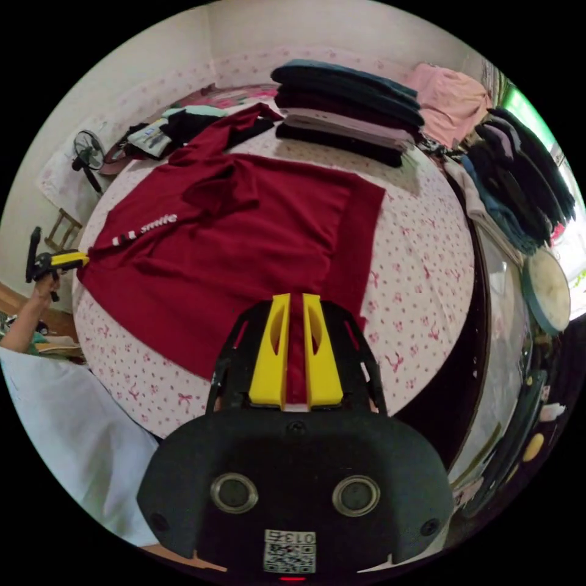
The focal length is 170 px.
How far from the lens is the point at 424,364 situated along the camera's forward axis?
211mm

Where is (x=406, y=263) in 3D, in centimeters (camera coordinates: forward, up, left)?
(25.7, 5.9, -19.8)

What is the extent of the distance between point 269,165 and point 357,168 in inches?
8.30

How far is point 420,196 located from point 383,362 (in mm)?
406

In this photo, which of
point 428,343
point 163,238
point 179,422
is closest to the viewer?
point 179,422

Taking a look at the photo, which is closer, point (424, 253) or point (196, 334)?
point (196, 334)

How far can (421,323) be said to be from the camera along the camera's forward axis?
22.9 cm

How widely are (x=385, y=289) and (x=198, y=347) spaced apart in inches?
11.41

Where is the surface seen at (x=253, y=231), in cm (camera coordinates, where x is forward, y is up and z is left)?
(25.7, 10.6, 6.6)

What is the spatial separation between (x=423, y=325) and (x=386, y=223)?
0.196 m

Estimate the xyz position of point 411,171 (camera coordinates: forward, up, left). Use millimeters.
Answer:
(344, 362, -340)

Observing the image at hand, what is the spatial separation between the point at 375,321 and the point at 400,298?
6.1cm

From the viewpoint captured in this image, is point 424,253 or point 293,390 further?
point 424,253

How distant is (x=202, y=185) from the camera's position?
0.705ft

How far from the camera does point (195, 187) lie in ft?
0.692

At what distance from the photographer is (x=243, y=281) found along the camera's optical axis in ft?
0.769

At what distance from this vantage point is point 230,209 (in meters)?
0.272

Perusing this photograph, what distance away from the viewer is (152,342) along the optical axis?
208mm

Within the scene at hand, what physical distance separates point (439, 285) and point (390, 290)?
0.118 meters

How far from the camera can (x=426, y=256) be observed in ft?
0.864

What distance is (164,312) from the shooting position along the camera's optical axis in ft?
0.728

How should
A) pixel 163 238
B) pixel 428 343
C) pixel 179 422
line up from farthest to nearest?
pixel 163 238, pixel 428 343, pixel 179 422

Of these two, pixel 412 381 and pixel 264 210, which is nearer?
pixel 412 381
